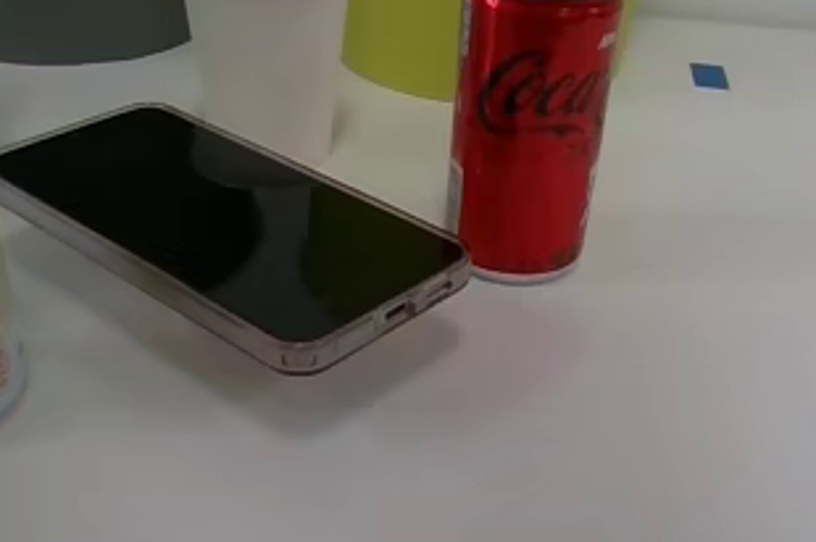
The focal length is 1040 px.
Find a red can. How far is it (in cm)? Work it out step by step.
Pixel: (535, 48)
Edges: (455, 106), (602, 121)
Apparent span = sqrt((602 - 455)**2 + (121 - 106)**2) = 148 px
Actual span ~ 4.9 cm
Depth = focal length * actual span / apparent span = 1040 * 4.9 / 148 = 34.4 cm
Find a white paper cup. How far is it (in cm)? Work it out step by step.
Pixel: (269, 35)
Edges: (192, 34), (341, 55)
Apparent span = sqrt((341 - 192)**2 + (55 - 34)**2) = 150 px
Actual span ~ 6.0 cm
Depth = focal length * actual span / apparent span = 1040 * 6.0 / 150 = 41.6 cm
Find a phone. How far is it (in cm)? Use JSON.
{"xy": [282, 264], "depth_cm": 30.3}
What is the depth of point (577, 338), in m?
0.351
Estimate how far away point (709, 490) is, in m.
0.293
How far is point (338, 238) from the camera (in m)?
0.318
